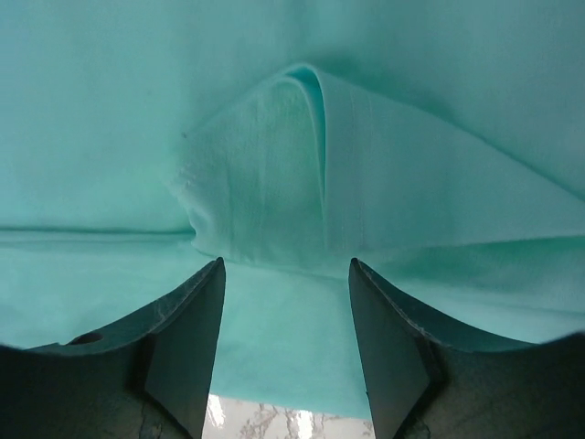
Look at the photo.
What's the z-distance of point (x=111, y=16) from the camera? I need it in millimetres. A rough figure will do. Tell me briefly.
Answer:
About 162 mm.
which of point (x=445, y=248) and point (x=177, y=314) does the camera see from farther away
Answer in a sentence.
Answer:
Point (x=445, y=248) is the farther one.
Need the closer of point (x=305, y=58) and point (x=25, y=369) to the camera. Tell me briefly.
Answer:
Closer: point (x=25, y=369)
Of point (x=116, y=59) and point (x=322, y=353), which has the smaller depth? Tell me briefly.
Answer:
Looks like point (x=116, y=59).
